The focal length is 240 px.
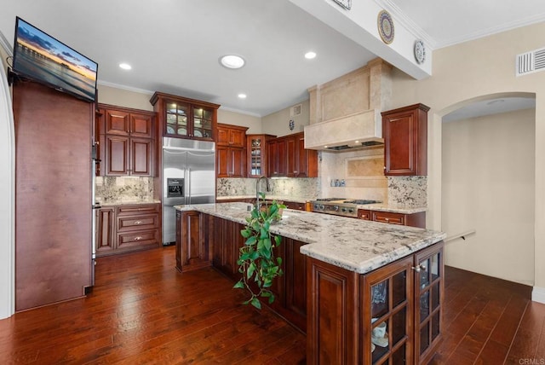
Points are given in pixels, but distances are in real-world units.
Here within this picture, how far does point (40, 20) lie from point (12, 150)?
1.68m

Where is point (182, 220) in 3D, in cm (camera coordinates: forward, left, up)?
(328, 123, -52)

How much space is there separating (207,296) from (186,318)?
431 mm

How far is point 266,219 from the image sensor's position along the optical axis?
1.87 meters

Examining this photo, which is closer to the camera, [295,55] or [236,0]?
[236,0]

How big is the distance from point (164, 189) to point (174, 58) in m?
2.31

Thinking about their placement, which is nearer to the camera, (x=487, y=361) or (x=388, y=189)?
(x=487, y=361)

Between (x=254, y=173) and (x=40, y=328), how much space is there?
467cm

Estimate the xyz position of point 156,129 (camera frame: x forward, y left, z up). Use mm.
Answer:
(4750, 2301, 1053)

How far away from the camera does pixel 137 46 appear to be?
10.8 ft

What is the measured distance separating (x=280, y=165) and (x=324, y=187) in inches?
51.3

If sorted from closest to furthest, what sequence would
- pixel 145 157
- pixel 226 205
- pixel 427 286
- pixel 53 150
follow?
1. pixel 427 286
2. pixel 53 150
3. pixel 226 205
4. pixel 145 157

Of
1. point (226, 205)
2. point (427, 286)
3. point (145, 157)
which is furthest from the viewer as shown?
point (145, 157)

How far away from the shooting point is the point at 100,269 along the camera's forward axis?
343 centimetres

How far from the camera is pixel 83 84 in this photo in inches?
97.1

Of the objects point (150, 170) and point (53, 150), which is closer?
point (53, 150)

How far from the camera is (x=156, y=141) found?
4.77m

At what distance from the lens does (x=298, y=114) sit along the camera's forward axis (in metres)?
5.69

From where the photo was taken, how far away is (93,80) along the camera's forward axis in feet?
8.50

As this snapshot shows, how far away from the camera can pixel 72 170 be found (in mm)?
2533

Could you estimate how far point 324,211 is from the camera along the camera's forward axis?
4.28m

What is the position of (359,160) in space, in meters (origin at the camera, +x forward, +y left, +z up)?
(4.57, -1.66, 0.41)

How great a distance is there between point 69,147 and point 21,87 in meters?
0.64
